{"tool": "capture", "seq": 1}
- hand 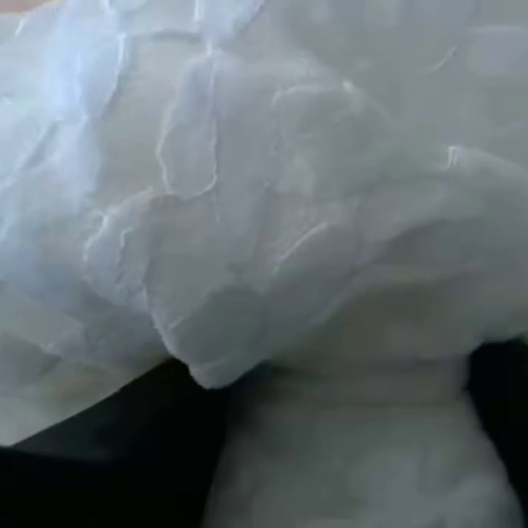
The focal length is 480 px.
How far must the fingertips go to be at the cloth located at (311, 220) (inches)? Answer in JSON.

{"result_in": 1.7}

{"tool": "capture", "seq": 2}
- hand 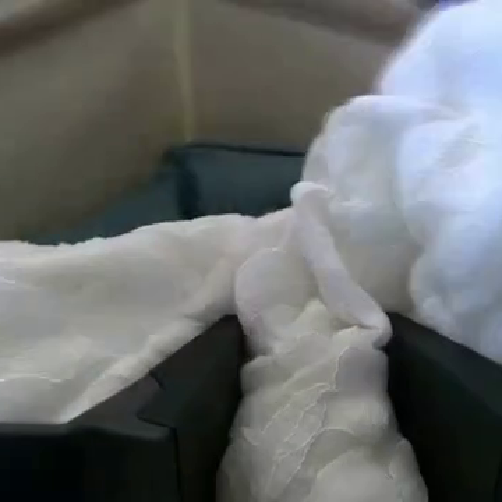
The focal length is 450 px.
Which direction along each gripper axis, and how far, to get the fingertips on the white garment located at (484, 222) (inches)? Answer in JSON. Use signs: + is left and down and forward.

{"left_in": -1.1, "down_in": -1.3, "forward_in": -0.8}

